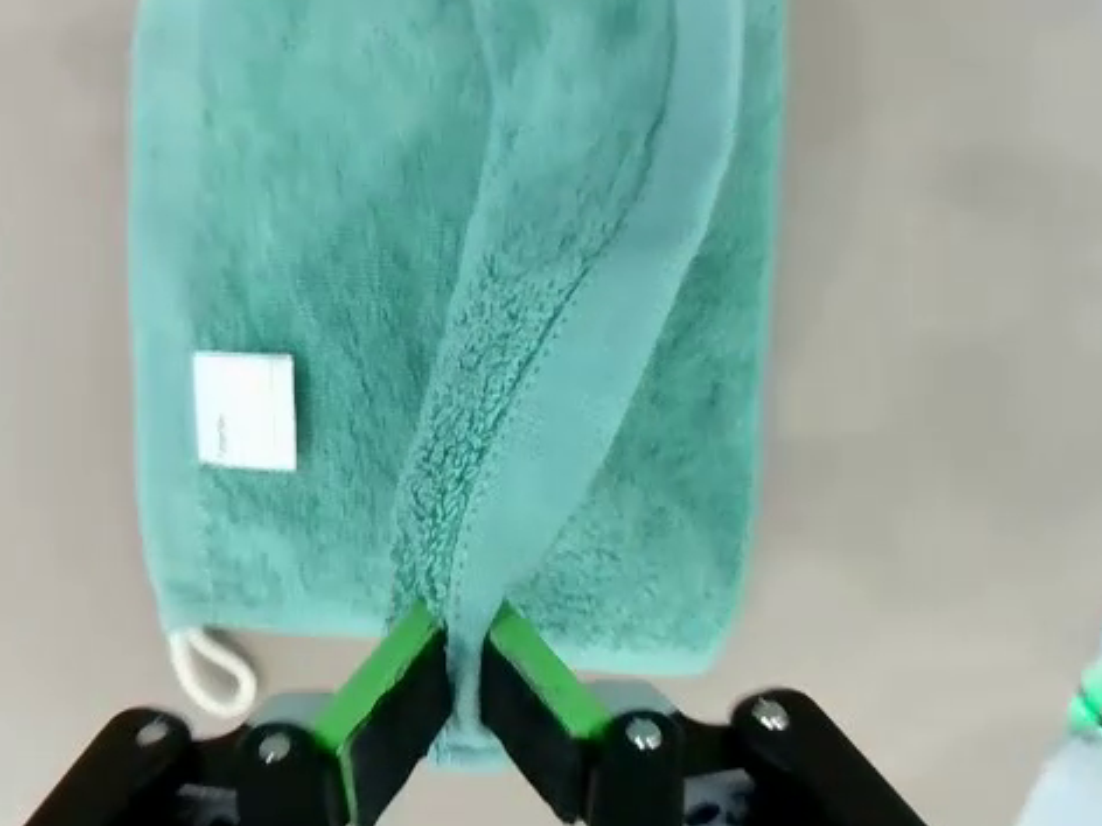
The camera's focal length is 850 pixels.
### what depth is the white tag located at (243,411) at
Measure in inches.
That's 9.4 in.

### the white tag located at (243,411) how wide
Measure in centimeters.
Just about 3.0 cm.

